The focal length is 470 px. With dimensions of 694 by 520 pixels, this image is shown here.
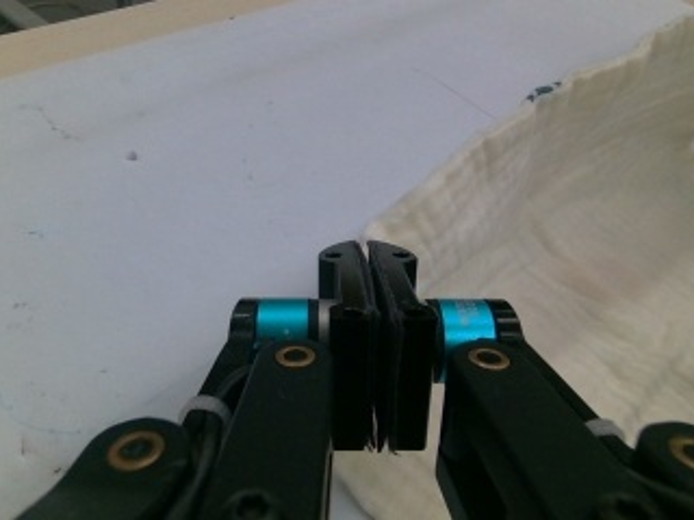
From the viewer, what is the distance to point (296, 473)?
2.01 inches

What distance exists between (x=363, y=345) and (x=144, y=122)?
0.697ft

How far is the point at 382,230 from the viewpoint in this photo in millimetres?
171

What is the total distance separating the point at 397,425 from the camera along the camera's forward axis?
0.272 feet

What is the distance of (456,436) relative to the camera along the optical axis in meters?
0.075

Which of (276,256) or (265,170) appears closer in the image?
(276,256)

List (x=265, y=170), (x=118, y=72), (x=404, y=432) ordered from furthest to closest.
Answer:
1. (x=118, y=72)
2. (x=265, y=170)
3. (x=404, y=432)

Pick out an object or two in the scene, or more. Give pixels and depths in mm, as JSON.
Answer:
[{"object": "cloth", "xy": [597, 241], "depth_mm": 244}]

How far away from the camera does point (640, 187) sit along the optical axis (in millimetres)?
275

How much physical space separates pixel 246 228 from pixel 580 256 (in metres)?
0.161

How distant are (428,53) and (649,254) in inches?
7.52

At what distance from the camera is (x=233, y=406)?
0.072 m

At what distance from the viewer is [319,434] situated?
5.7 centimetres

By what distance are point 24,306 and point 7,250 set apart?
30mm

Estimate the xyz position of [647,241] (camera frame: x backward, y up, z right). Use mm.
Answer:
(-250, 9, 153)

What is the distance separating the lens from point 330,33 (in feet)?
1.068

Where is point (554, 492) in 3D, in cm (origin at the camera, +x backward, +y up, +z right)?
(-5.0, -2.4, 2.1)

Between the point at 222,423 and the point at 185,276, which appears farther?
the point at 185,276
